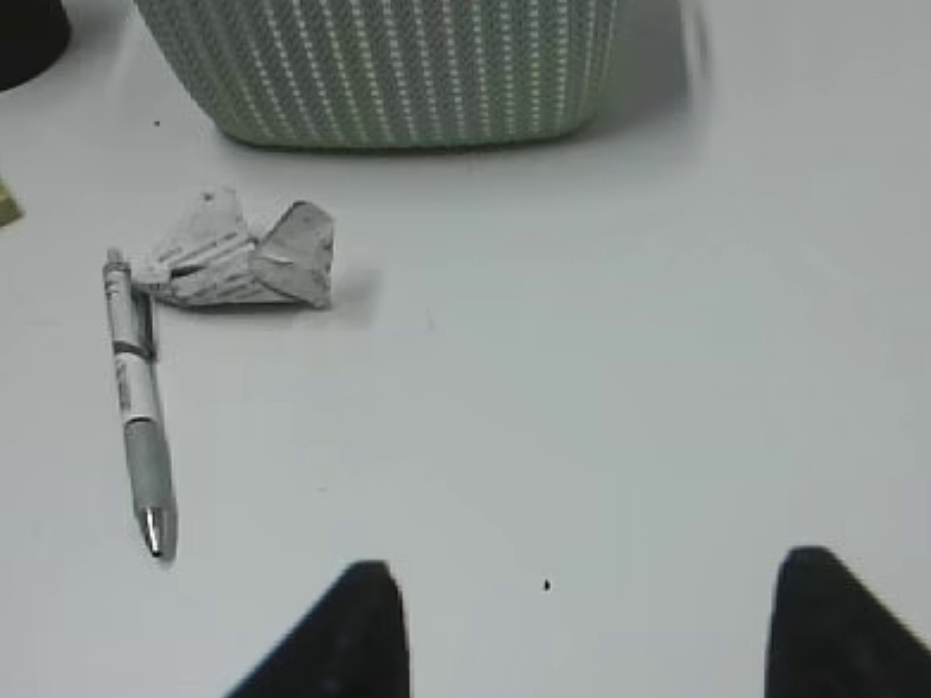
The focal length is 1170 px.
Question: How far is the basket @ (355,10) from the end effector fingertips in cm?
Answer: about 36.7 cm

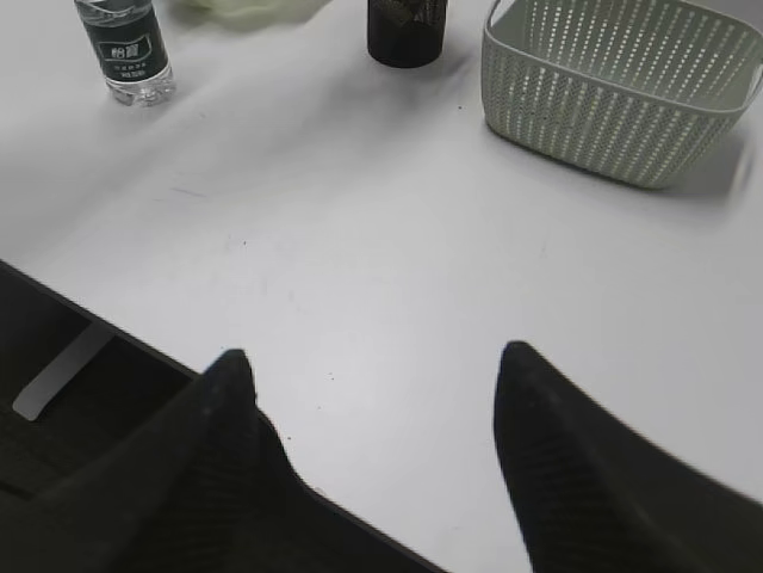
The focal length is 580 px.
Question: How far is the basket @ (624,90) from the end effector fingertips in cm?
Answer: about 36.7 cm

